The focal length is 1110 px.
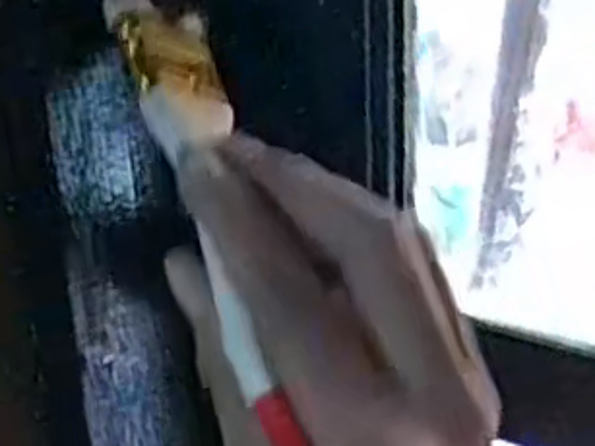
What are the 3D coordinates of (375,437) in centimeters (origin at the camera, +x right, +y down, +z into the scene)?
(1.7, 4.7, 24.2)

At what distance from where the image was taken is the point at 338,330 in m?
0.256

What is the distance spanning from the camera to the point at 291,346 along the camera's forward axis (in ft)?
0.828

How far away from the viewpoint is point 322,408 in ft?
0.809

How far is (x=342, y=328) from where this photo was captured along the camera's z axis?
10.09 inches

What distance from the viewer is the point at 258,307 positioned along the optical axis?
0.845ft

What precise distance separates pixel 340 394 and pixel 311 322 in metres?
0.019

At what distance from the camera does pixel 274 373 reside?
0.253 meters

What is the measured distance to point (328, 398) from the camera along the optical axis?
0.246 meters

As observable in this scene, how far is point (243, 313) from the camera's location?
25.9 centimetres

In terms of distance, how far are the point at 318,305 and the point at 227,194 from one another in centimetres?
3.5

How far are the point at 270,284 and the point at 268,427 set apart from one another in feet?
0.109

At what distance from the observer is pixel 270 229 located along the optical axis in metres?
0.265

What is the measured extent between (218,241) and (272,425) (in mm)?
46

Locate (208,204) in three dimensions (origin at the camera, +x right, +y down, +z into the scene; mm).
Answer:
(-22, -4, 267)

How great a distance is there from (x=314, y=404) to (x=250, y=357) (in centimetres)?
2.0

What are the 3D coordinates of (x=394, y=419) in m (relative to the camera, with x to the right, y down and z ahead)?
(0.021, 0.043, 0.244)
